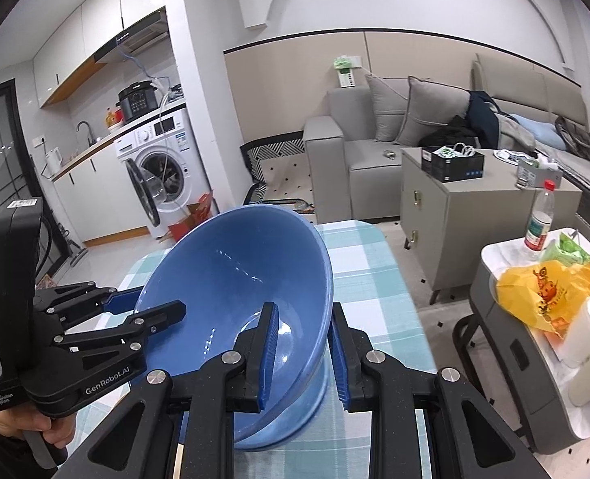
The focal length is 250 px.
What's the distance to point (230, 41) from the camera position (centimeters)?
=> 139.9
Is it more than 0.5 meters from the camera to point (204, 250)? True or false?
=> False.
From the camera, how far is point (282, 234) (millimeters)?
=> 184
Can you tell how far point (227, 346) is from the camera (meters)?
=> 0.192
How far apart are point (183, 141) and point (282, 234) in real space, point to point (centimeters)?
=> 144.0
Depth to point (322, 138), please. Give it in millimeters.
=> 1091
